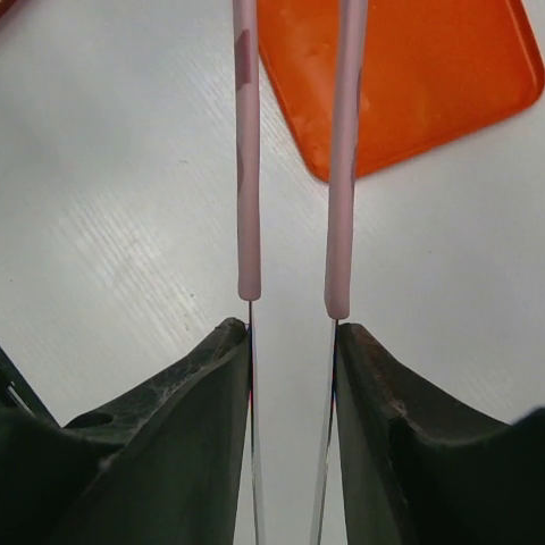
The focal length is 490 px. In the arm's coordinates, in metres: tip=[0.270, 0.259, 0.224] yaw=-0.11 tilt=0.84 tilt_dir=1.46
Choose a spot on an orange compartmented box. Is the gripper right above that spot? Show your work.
Orange compartmented box: pixel (453, 59)
Where the gripper would land: (295, 285)
Gap right in the image ≈ 0.114 m
Gap up in the image ≈ 0.167 m
Image right, in the arm's axes = (cos(yaw), sin(yaw)) = (cos(-0.11), sin(-0.11)) = (0.994, -0.110)
Image up, in the arm's axes = (-sin(yaw), cos(yaw)) = (0.110, 0.994)
Move = gap right · image right + gap up · image up = 0.114 · (0.994, -0.110) + 0.167 · (0.110, 0.994) = (0.132, 0.153) m
Target = tip + move = (0.270, 0.259) + (0.132, 0.153) = (0.402, 0.412) m
Distance to move = √(0.132² + 0.153²) = 0.202 m
Lined up (within 0.02 m)? 0.202 ≥ 0.02, so no
